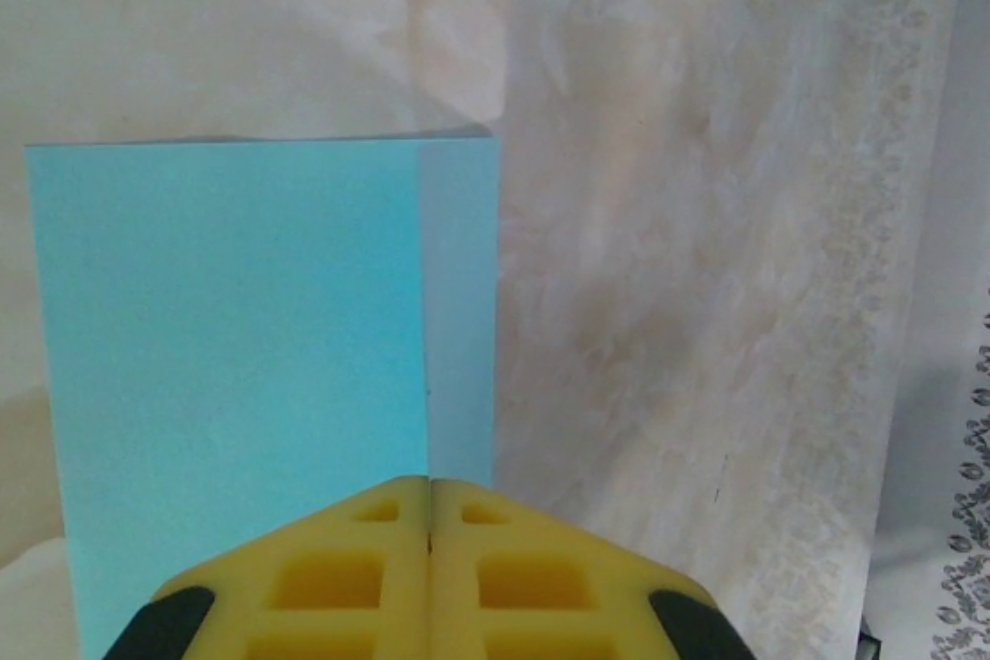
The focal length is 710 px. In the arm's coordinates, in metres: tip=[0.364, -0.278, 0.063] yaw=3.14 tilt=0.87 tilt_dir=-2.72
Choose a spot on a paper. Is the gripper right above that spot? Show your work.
Paper: pixel (270, 310)
Going straight down, the gripper lands at: (260, 435)
Offset right in the picture ≈ 0.002 m
Offset up in the picture ≈ 0.021 m
Picture right, in the arm's axes = (cos(yaw), sin(yaw)) = (cos(3.14), sin(3.14)) = (-1.000, 0.002)
Picture up, in the arm's axes = (-sin(yaw), cos(yaw)) = (-0.002, -1.000)
Move = offset right × picture right + offset up × picture up = 0.002 × (-1.000, 0.002) + 0.021 × (-0.002, -1.000) = (-0.002, -0.021) m
Target = tip + move = (0.364, -0.278) + (-0.002, -0.021) = (0.362, -0.299) m
Distance to move = √((-0.002)² + (-0.021)²) = 0.021 m
Lined up (within 0.02 m)? 0.021 ≥ 0.02, so no
